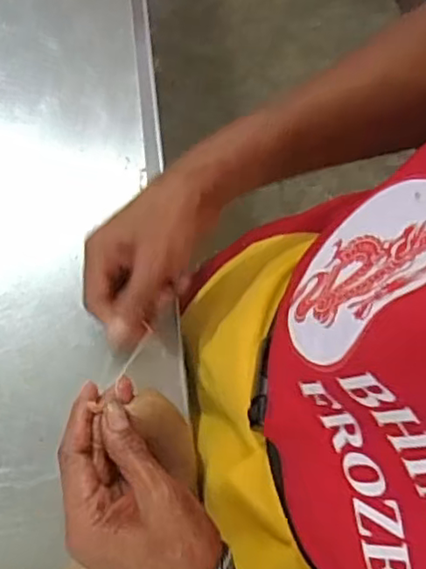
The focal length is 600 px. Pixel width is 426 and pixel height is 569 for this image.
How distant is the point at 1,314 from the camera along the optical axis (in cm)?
46.5

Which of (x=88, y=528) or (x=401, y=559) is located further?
(x=88, y=528)

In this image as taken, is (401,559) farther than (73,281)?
No

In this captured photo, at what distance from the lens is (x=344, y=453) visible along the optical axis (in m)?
0.280

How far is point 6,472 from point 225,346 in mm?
183

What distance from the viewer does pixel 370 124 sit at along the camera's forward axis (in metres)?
0.415

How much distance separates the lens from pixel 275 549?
1.324 ft

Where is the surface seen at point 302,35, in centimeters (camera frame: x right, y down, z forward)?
(22.9, -65.7, 155.2)

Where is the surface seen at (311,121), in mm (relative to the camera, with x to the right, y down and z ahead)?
(63, -110, 400)

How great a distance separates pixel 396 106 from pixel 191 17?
1.211 meters

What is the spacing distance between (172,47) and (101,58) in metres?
0.988

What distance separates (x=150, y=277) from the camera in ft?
1.329

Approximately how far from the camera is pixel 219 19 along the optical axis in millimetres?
1482

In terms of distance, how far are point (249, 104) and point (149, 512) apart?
1.020 metres

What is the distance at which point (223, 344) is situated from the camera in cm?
45.0

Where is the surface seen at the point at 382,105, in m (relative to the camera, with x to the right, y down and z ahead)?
(0.108, -0.119, 0.404)

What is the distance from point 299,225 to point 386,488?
295 mm

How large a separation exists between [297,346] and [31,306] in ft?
0.855

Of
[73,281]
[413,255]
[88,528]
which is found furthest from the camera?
[73,281]

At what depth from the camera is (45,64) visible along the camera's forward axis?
53.5 cm

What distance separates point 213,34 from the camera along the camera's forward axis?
1.487 m

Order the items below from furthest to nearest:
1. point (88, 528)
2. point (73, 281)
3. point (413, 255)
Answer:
point (73, 281), point (88, 528), point (413, 255)

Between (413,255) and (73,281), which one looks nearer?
(413,255)
